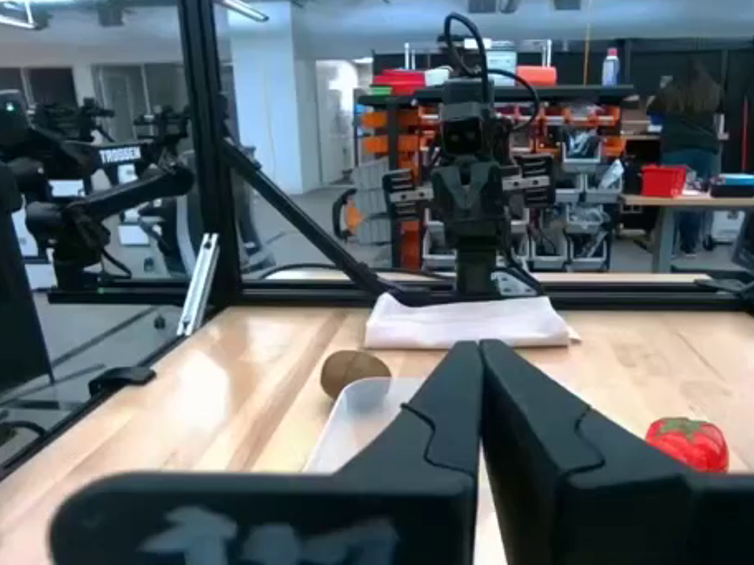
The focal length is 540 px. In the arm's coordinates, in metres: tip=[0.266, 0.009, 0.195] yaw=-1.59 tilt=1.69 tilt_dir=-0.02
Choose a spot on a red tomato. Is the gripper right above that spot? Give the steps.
Red tomato: at (687, 441)
Spot straight below the gripper: below the picture
Error right in the picture: about 0.162 m
Error up in the picture: about 0.218 m
Picture right, in the arm's axes = (cos(yaw), sin(yaw)) = (cos(-1.59), sin(-1.59)) = (-0.019, -1.000)
Picture up, in the arm's axes = (-sin(yaw), cos(yaw)) = (1.000, -0.019)
Move = error right * picture right + error up * picture up = 0.162 * (-0.019, -1.000) + 0.218 * (1.000, -0.019) = (0.215, -0.166) m
Target = tip + move = (0.266, 0.009) + (0.215, -0.166) = (0.481, -0.157) m
Length of the move = sqrt(0.215^2 + (-0.166)^2) = 0.272 m
Lined up (within 0.02 m)? 0.272 >= 0.02, so no
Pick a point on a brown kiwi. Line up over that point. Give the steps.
Brown kiwi: at (354, 372)
Spot straight below the gripper: below the picture
Error right in the picture: about -0.077 m
Error up in the picture: about 0.342 m
Picture right, in the arm's axes = (cos(yaw), sin(yaw)) = (cos(-1.59), sin(-1.59)) = (-0.019, -1.000)
Picture up, in the arm's axes = (-sin(yaw), cos(yaw)) = (1.000, -0.019)
Move = error right * picture right + error up * picture up = -0.077 * (-0.019, -1.000) + 0.342 * (1.000, -0.019) = (0.343, 0.071) m
Target = tip + move = (0.266, 0.009) + (0.343, 0.071) = (0.609, 0.080) m
Length of the move = sqrt(0.343^2 + 0.071^2) = 0.350 m
Lined up already (within 0.02 m)? 0.350 >= 0.02, so no
